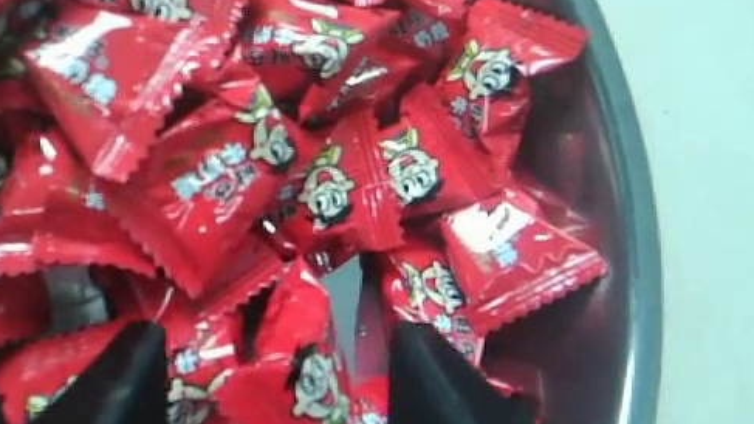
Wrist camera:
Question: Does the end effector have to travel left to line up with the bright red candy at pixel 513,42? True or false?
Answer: false

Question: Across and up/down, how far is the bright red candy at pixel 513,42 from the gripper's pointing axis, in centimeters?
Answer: It's 5.0 centimeters to the right and 4.0 centimeters up.

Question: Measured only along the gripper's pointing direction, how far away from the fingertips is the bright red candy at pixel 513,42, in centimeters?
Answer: It's 6.1 centimeters.

